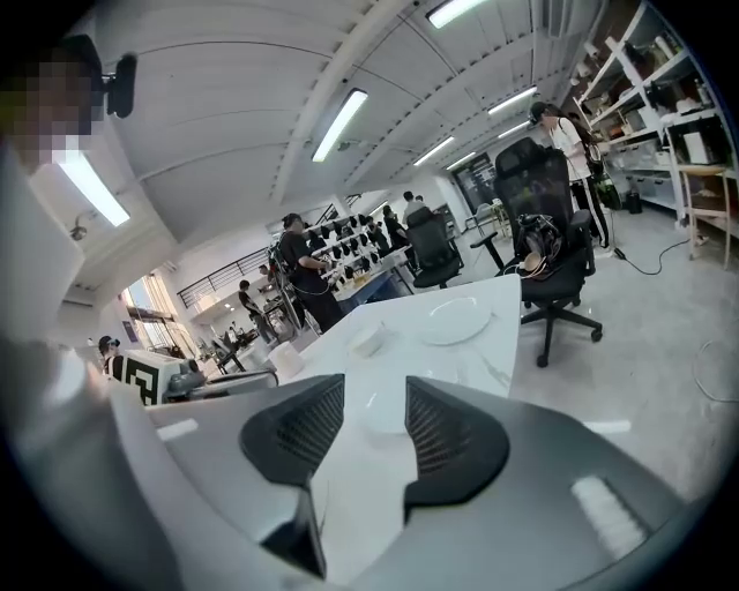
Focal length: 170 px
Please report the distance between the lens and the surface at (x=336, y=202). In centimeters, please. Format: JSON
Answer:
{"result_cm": 398.6}
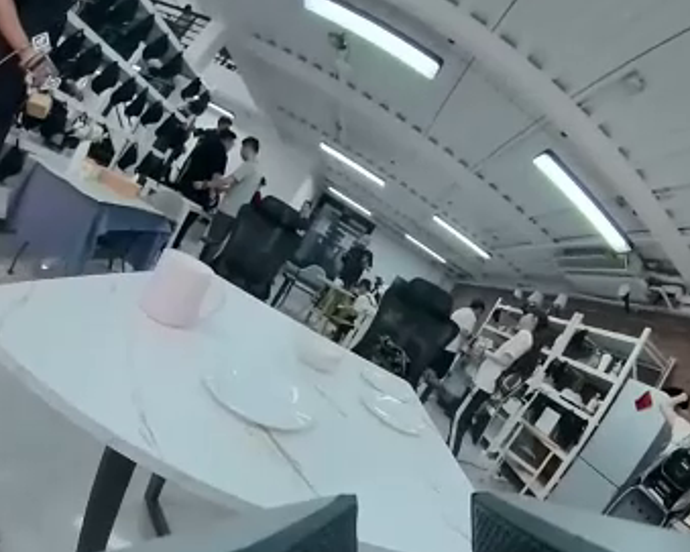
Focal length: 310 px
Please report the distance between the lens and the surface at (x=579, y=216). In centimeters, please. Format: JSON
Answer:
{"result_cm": 298.2}
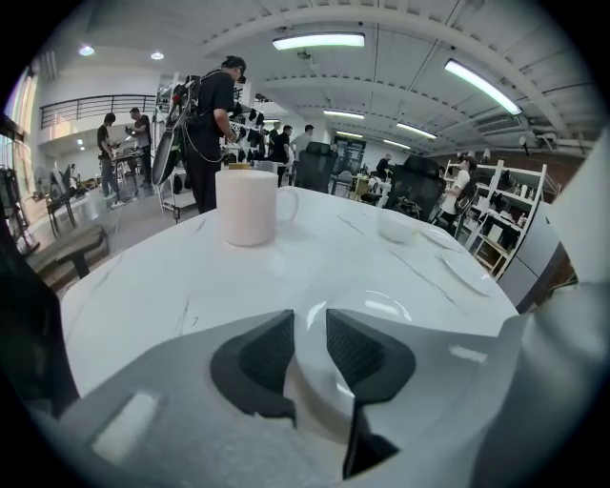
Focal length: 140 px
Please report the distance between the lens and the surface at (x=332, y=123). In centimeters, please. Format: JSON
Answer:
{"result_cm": 457.6}
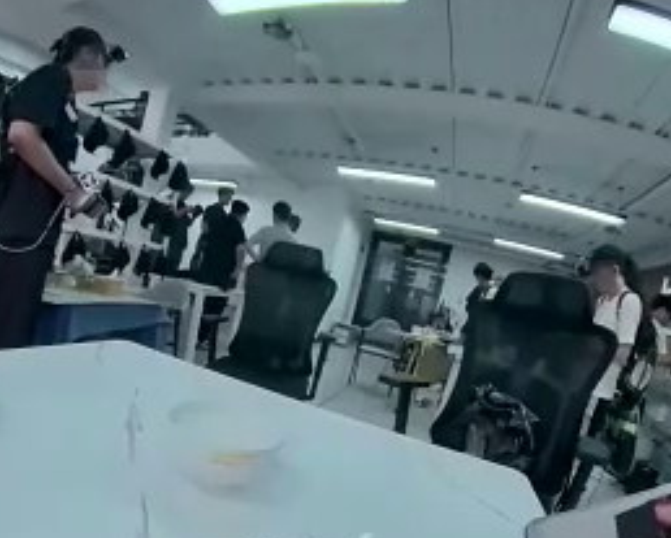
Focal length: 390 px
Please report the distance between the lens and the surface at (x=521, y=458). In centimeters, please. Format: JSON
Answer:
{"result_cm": 107.4}
